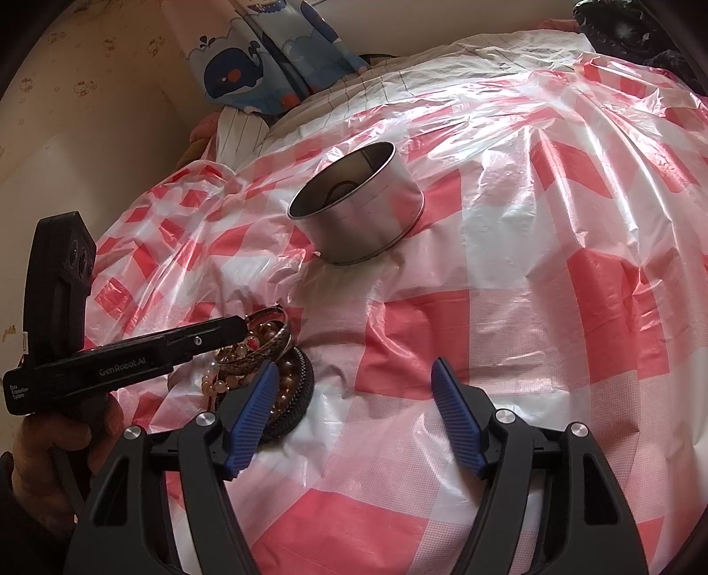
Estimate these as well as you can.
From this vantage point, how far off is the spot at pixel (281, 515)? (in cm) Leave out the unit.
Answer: 8.6
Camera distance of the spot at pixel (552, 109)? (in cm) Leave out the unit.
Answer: 16.9
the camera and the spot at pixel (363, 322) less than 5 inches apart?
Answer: Nope
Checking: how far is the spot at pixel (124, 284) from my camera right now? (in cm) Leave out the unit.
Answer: 33.0
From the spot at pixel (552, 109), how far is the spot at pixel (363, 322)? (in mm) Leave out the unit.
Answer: 280
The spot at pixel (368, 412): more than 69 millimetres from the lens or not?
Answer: Yep
